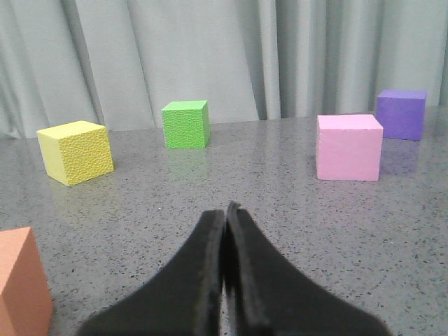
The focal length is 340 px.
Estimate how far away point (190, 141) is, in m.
0.511
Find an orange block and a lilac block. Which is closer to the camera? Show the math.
Orange block: at (25, 299), depth ≈ 18.1 cm
Lilac block: at (400, 108), depth ≈ 48.4 cm
Depths: 18.1 < 48.4
Answer: orange block
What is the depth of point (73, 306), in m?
0.225
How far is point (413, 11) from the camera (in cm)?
62.4
